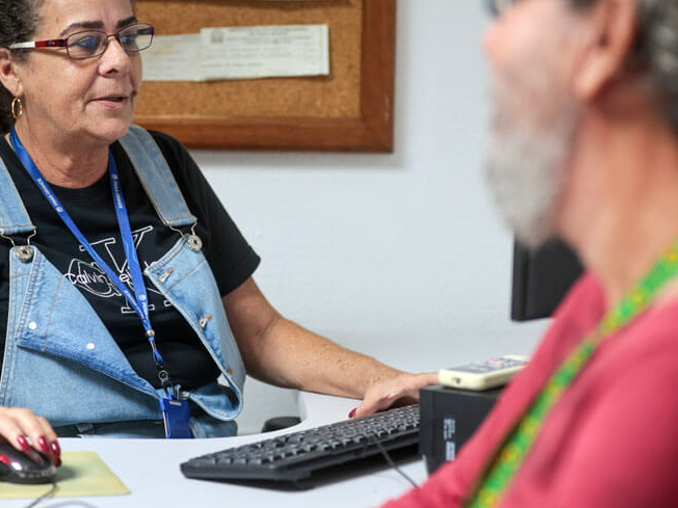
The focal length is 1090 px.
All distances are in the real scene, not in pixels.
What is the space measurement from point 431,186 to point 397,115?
0.56 feet

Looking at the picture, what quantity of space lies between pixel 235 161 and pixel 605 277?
5.50ft

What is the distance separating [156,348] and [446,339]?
80 cm

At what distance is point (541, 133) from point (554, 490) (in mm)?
211

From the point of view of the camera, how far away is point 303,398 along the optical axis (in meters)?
1.70

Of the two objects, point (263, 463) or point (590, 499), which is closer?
point (590, 499)

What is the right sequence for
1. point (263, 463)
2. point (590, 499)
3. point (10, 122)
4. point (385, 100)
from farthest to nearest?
1. point (385, 100)
2. point (10, 122)
3. point (263, 463)
4. point (590, 499)

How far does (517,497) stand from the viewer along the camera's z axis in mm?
623

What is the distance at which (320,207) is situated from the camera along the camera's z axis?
2332mm

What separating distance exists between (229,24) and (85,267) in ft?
2.63

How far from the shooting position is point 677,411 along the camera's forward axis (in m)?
0.51

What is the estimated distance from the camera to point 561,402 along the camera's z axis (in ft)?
2.00

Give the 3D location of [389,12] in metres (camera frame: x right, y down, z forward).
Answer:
(0.11, -0.50, 2.28)

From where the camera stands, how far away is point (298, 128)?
2259 mm

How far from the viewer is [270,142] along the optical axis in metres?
2.26

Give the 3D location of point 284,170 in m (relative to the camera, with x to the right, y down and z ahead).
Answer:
(-0.12, -0.18, 2.31)

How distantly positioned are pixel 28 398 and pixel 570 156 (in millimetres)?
1095

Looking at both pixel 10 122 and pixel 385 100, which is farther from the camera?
pixel 385 100

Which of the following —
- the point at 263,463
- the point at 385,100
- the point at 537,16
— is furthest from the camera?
the point at 385,100

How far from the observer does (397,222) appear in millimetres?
2375

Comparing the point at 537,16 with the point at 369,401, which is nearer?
the point at 537,16

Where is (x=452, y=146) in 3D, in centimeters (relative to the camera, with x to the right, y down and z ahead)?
(25, -23, 237)

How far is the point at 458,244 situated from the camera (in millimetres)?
2410
